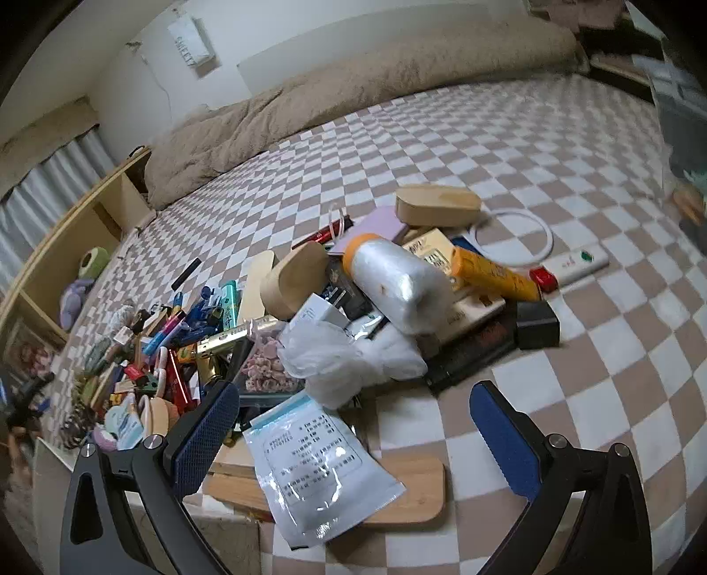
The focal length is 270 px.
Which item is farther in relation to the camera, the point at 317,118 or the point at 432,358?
the point at 317,118

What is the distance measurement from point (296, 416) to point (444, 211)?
0.687 ft

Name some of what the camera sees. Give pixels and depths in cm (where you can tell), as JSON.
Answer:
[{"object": "blue-topped mask packet", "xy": [318, 469], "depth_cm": 12.7}, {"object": "white remote", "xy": [575, 266], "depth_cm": 16.6}, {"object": "orange tube", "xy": [495, 274], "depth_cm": 16.3}, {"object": "folded beige blanket", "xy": [354, 97], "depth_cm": 69.8}, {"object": "clear plastic roll", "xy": [398, 283]}]

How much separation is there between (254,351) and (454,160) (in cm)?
36.6

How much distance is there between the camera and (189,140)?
30.74 inches

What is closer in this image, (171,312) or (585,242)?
(585,242)

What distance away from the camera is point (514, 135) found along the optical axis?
0.339 metres

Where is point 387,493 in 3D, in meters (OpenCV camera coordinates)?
(0.016, 0.095, 0.113)

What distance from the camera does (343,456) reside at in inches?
5.16

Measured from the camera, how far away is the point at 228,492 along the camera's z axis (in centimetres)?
14.3

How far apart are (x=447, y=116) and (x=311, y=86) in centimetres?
57.0

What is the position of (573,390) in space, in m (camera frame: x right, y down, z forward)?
(0.133, 0.052, 0.121)

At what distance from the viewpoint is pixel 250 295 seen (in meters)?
0.268

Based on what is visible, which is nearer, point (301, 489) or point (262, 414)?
point (301, 489)

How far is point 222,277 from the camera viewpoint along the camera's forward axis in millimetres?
364

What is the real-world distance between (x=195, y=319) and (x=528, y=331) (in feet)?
1.124

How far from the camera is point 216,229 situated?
0.516m

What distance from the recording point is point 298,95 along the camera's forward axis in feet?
2.450
